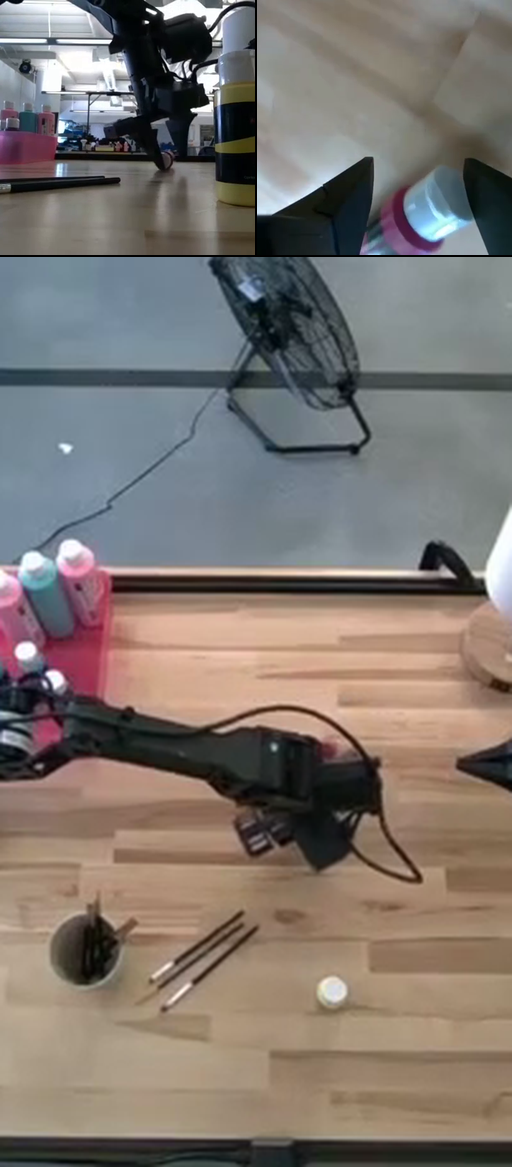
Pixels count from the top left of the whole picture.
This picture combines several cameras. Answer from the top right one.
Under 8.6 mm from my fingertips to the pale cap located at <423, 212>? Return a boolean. False
